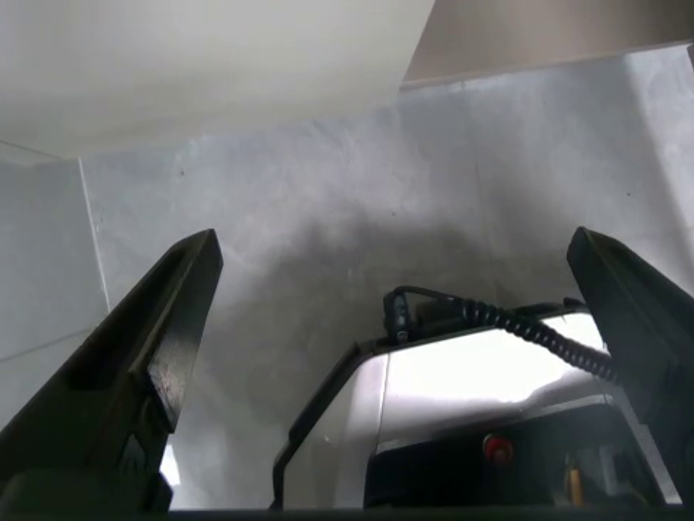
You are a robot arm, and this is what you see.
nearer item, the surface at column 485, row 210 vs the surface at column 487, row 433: The surface at column 487, row 433
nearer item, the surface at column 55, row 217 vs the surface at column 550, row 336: The surface at column 550, row 336
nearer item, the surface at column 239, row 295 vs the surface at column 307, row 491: The surface at column 307, row 491
